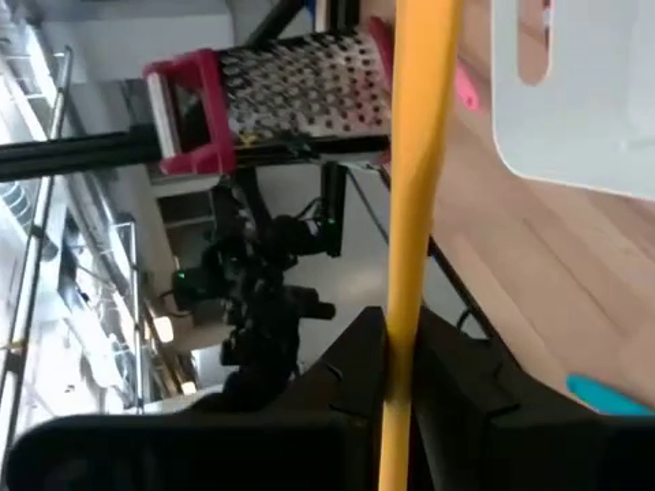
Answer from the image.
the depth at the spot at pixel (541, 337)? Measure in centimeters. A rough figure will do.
33 centimeters
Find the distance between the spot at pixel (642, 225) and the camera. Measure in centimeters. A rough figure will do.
23 centimeters
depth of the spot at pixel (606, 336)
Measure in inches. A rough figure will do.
11 inches
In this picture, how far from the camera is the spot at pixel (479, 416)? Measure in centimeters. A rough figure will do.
6 centimeters
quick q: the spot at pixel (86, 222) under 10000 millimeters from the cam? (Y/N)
Y
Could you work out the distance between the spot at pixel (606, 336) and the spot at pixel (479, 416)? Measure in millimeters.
263 millimeters
